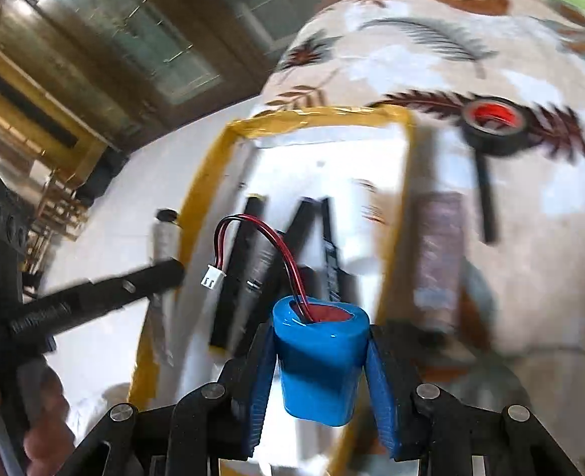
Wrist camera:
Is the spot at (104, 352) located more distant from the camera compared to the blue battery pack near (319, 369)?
Yes.

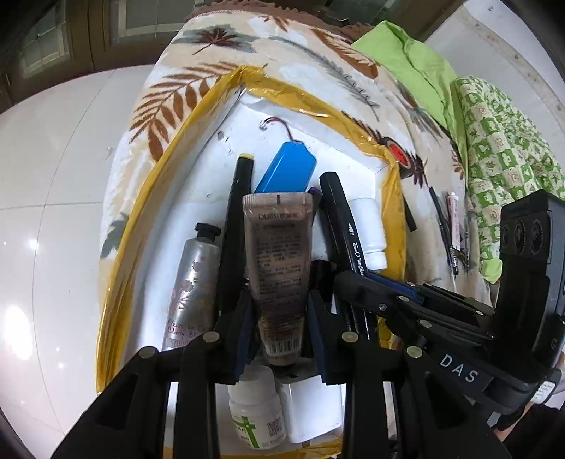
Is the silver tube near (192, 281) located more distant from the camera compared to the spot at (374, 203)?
No.

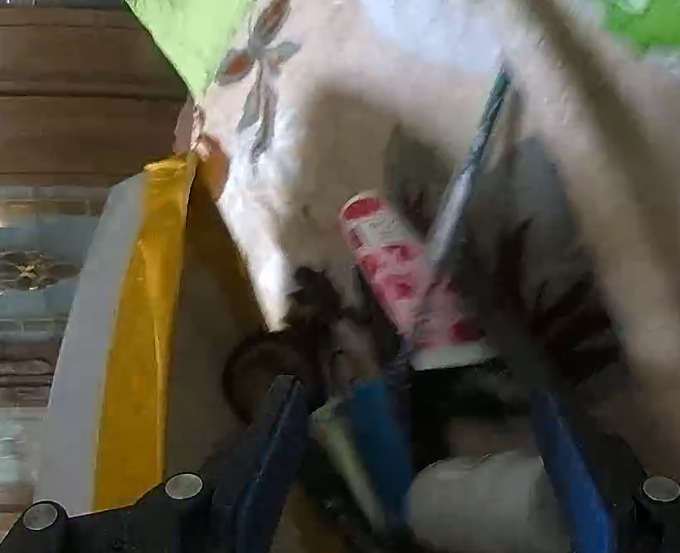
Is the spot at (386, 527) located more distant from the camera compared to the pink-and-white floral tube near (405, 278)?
Yes.

